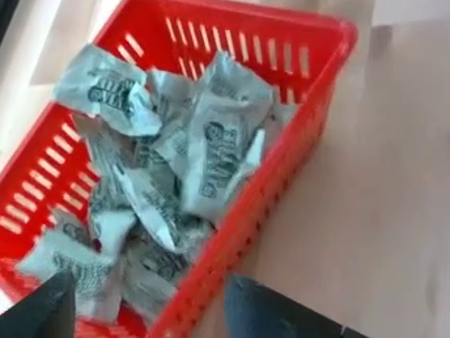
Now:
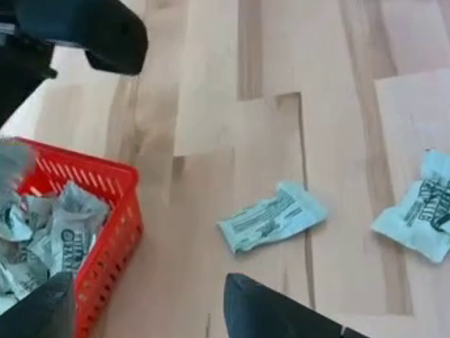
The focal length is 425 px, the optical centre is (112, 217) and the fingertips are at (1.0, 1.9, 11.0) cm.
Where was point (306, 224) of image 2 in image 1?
out of view
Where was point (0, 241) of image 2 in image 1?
[113, 136]
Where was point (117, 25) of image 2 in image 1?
out of view
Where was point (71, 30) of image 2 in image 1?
out of view
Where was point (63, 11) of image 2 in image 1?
out of view
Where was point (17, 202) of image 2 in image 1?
[141, 80]
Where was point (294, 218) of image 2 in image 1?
out of view
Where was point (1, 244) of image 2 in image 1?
[114, 140]
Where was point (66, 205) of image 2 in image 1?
[213, 87]
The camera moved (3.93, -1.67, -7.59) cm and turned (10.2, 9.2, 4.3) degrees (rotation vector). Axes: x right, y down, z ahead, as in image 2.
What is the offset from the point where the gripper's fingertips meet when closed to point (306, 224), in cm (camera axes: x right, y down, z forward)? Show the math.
In image 1: out of view, so can't triangulate
Depth: about 23.7 cm
Right of the camera = (x - centre x) * depth / focal length = (306 - 112) * 23.7 / 425 = 10.8 cm
Down from the camera = (y - centre y) * depth / focal length = (224 - 217) * 23.7 / 425 = 0.4 cm
Offset = (right, down, depth) - fingertips = (10.8, 0.4, 23.7) - (1.0, 1.9, 11.0) = (9.8, -1.5, 12.7) cm
Between the fingers? no
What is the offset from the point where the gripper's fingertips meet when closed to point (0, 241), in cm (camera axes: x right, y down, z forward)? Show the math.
In image 1: (113, 136)
Lens distortion: small
Without the rotation = (113, 136) rotated by (-10.2, -9.2, -4.3) degrees = (41, 215)
Shift in x = 41 - 0 = 41 px
Pixels from centre = 41 - 112 = -71 px
Depth = (focal length * move right - pixels from centre * move ahead) / shift = (425 * 3.93 - (-71) * (-7.59)) / 41 = (1670.25 - 538.89) / 41 = 1131.36 / 41 = 27.6 cm
Right of the camera = (x - centre x) * depth / focal length = (0 - 112) * 27.6 / 425 = -7.3 cm
Down from the camera = (y - centre y) * depth / focal length = (241 - 217) * 27.6 / 425 = 1.6 cm
Offset = (right, down, depth) - fingertips = (-7.3, 1.6, 27.6) - (1.0, 1.9, 11.0) = (-8.3, -0.3, 16.6) cm
Between the fingers? no
